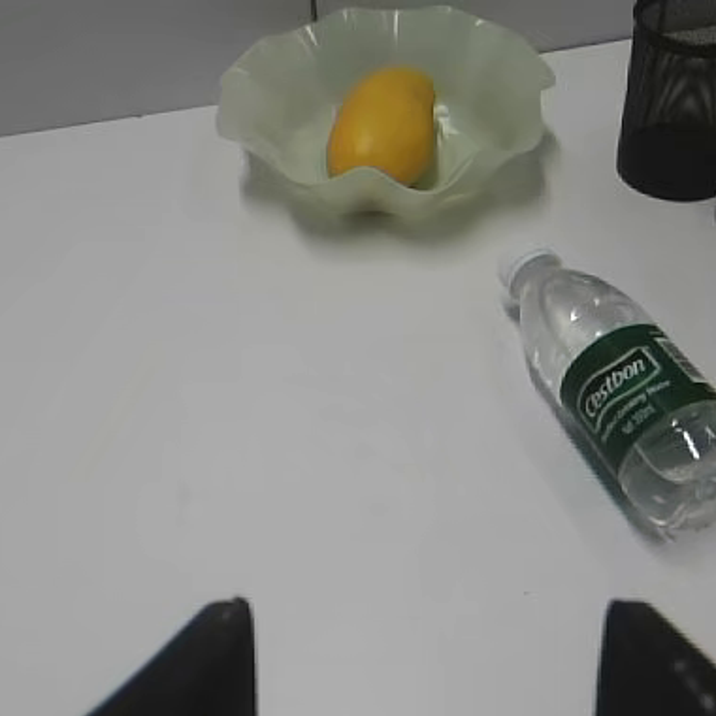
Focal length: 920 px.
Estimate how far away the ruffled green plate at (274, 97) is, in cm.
56.5
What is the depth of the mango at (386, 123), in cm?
57.3
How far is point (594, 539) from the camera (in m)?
0.417
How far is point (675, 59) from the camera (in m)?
0.526
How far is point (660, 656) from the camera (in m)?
0.100
